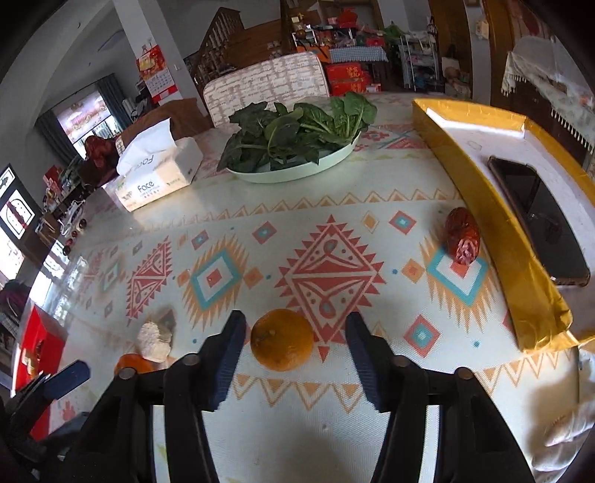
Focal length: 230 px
How far does the camera sit from the surface at <472, 281>? Give it in m. No need to be exact.
0.12
Seen from the camera, which is farther off, the surface at <256, 430> or the surface at <279, 215>?
surface at <279, 215>
What's the range from the camera to the surface at <367, 113>? Give it in m. No need to be exact.
0.19
I need to know which of the surface at <315, 79> and the surface at <432, 284> is farther from the camera.
surface at <315, 79>
Where along the depth axis is the surface at <418, 225>, counting from the camera? Give it in m. No need to be exact.
0.16
The surface at <472, 281> and the surface at <432, 284>: distance? Give it in m. No need to be exact.
0.03
